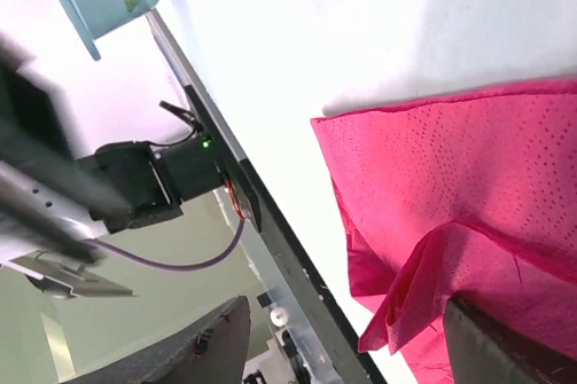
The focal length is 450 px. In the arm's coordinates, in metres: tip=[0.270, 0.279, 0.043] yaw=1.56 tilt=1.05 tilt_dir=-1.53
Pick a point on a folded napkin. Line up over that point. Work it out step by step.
Folded napkin: pixel (530, 193)
Spot straight below the gripper: (381, 285)
Gap right in the image ~ 0.028 m
Gap up in the image ~ 0.063 m
Image right, in the arm's axes = (cos(yaw), sin(yaw)) = (cos(1.56), sin(1.56)) = (0.011, 1.000)
Image up, in the arm's axes = (-sin(yaw), cos(yaw)) = (-1.000, 0.011)
Move = gap right * image right + gap up * image up = 0.028 * (0.011, 1.000) + 0.063 * (-1.000, 0.011) = (-0.063, 0.029) m
Target = tip + move = (0.270, 0.279) + (-0.063, 0.029) = (0.207, 0.308) m
Distance to move = sqrt((-0.063)**2 + 0.029**2) = 0.069 m
Lined up before the move (within 0.02 m)? 0.069 >= 0.02, so no
